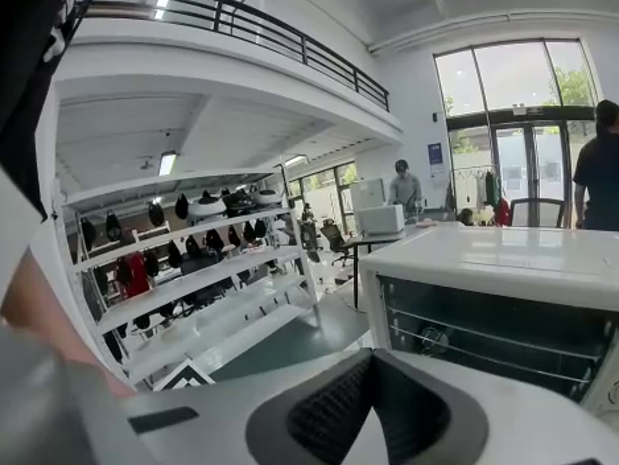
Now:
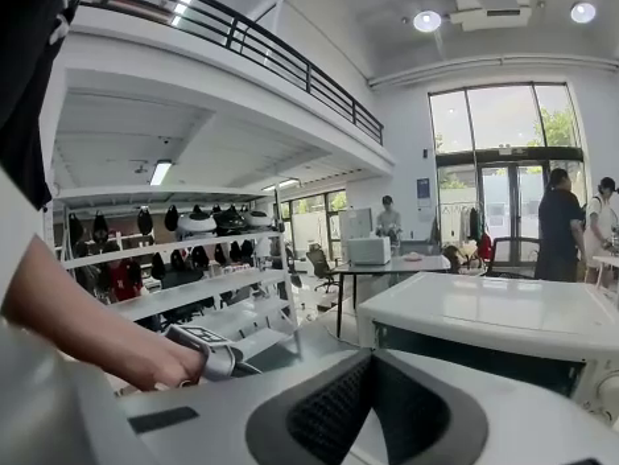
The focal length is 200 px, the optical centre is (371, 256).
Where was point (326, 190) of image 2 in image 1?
[335, 164]
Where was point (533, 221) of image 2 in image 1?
[552, 184]
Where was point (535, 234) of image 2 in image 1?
[555, 195]
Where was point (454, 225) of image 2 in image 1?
[470, 190]
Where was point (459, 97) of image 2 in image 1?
[467, 56]
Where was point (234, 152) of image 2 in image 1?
[237, 135]
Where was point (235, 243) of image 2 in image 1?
[248, 224]
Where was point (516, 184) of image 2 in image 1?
[533, 146]
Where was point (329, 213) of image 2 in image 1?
[340, 187]
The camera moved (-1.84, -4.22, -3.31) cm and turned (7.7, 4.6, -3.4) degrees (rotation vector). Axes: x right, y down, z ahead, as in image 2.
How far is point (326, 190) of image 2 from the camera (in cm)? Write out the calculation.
In image 1: (335, 164)
Lens distortion: small
With the camera's turn undone = (335, 164) rotated by (-7.7, -4.6, 3.4) degrees = (325, 191)
Parallax in x = 325 − 326 = -1 px, too small to triangulate
Depth by eye ≈ 608.4 cm
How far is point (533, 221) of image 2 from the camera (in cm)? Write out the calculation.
In image 1: (552, 184)
Lens distortion: too large to triangulate
Depth by eye ≈ 386.1 cm
